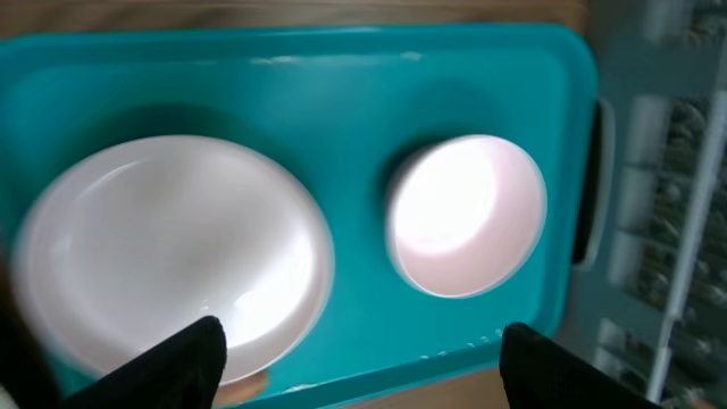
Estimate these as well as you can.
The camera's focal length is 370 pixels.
Q1. Where along the depth axis is the small pink bowl at column 466, row 216, counting from the camera?
1: 31 cm
2: 57 cm
A1. 1

Q2. Please verify whether the lens is less than 10 cm from the pale pink plate at column 170, row 256.
1: Yes
2: No
A2. 2

Q3. Between the spot at column 322, row 32 and the spot at column 286, row 380, which is further from where the shot was taken?
1: the spot at column 286, row 380
2: the spot at column 322, row 32
A3. 1

Q4. What's the distance from my viewpoint to the spot at column 290, row 44?
1: 8 cm
2: 23 cm
3: 14 cm
A4. 2

Q5. How far from the camera would you say the spot at column 261, row 339 is?
1: 57 cm
2: 29 cm
A5. 2

